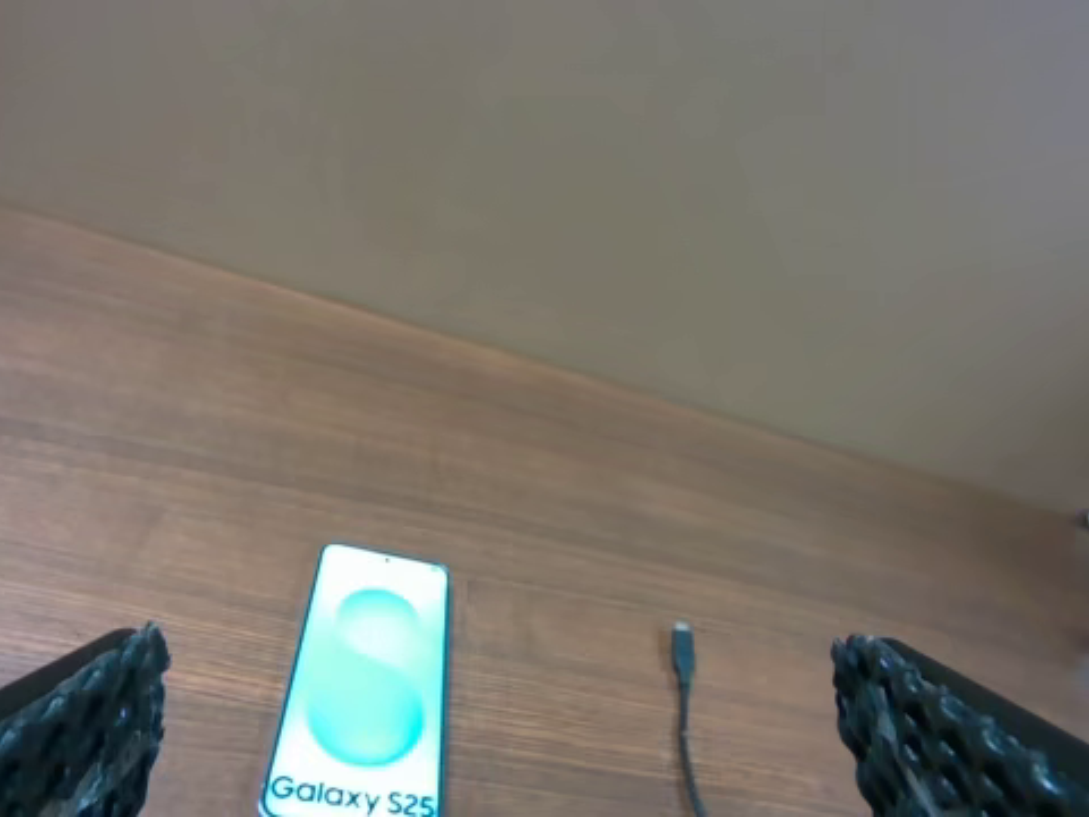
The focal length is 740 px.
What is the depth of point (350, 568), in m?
0.38
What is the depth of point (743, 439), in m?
0.68
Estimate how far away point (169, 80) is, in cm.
52.5
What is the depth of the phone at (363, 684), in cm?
32.7
